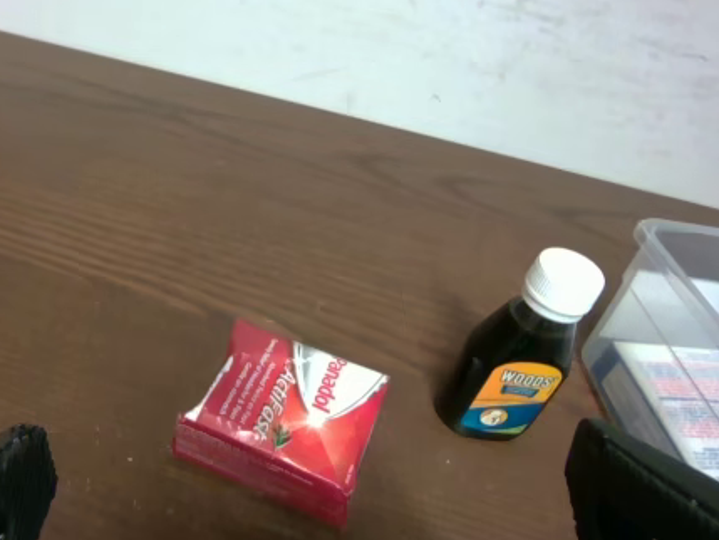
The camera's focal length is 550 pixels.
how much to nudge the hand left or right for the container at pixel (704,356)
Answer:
Right: 0.220 metres.
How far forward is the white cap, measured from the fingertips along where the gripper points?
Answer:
Roughly 0.135 metres.
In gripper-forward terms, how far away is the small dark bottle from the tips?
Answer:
Roughly 0.140 metres.
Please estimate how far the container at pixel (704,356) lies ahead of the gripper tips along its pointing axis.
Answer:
Roughly 0.168 metres.
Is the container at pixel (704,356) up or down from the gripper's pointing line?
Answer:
Down.
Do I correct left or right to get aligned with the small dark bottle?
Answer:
Right.
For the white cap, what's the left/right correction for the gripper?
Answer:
Right: 0.115 metres.
